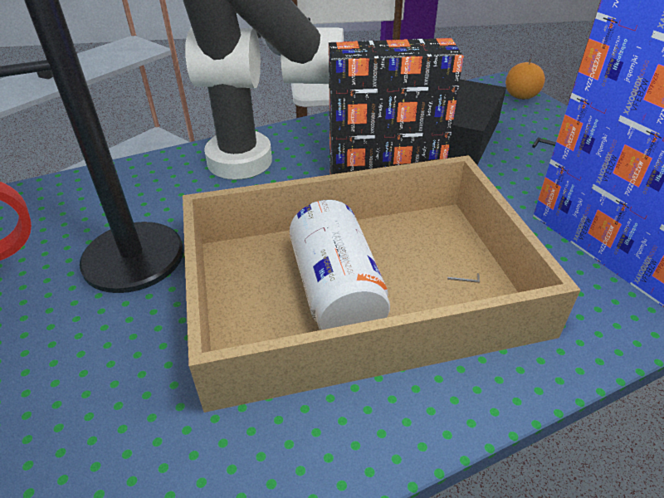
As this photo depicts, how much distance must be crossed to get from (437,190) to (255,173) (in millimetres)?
278

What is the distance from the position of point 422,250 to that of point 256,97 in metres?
2.246

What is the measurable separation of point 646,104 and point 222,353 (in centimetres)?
48.9

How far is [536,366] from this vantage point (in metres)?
0.533

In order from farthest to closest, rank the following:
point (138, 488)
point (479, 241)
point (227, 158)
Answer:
point (227, 158), point (479, 241), point (138, 488)

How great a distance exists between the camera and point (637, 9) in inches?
19.89

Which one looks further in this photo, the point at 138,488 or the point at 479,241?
the point at 479,241

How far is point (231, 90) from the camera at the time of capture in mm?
718

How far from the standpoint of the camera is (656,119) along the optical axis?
525mm

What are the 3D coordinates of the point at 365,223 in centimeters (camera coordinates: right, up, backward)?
(4.6, 3.5, -70.6)

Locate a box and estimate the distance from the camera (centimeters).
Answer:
[391,101], 65.3 centimeters

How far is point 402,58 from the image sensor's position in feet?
2.025

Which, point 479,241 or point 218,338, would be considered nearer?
point 218,338

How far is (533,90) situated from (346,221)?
577mm

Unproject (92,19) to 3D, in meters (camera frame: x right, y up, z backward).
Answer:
(-1.497, 1.434, -3.226)

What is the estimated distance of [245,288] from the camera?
61.6 centimetres

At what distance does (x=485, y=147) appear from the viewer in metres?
0.844

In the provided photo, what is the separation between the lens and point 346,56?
2.038 ft
